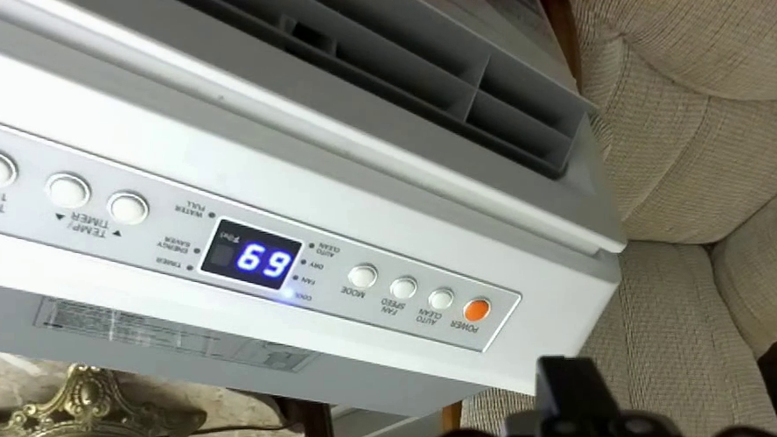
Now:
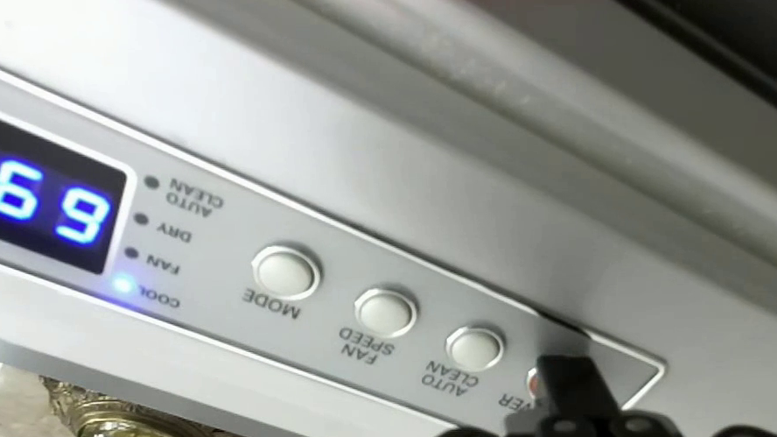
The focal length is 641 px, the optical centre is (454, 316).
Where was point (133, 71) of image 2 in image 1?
[313, 203]
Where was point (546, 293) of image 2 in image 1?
[470, 270]
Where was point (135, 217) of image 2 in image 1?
[300, 261]
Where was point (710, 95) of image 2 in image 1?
[522, 178]
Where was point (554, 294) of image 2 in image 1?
[473, 270]
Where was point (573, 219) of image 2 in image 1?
[479, 237]
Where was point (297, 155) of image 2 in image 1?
[372, 227]
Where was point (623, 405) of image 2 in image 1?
[504, 317]
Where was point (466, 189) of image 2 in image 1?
[438, 231]
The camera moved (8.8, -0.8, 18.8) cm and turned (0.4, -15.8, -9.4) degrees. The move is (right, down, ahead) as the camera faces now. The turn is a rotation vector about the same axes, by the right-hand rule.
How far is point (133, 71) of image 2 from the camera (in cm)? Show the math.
In image 1: (313, 203)
Lens distortion: small
With the camera's turn undone = (313, 203) rotated by (-0.4, 15.8, 9.4) degrees = (511, 203)
Parallax in x = 511 - 133 = 378 px
Pixels from centre = 511 - 454 = 57 px
Depth = (focal length × move right - pixels from centre × move ahead) / parallax = (641 × 8.8 - 57 × 18.8) / 378 = (5640.8 - 1071.6) / 378 = 4569.2 / 378 = 12.1 cm
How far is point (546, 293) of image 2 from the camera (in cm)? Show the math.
In image 1: (470, 270)
Lens distortion: small
With the camera's turn undone = (470, 270) rotated by (-0.4, 15.8, 9.4) degrees = (659, 291)
Parallax in x = 659 - 546 = 113 px
Pixels from centre = 659 - 454 = 205 px
Depth = (focal length × move right - pixels from centre × move ahead) / parallax = (641 × 8.8 - 205 × 18.8) / 113 = (5640.8 - 3854) / 113 = 1786.8 / 113 = 15.8 cm
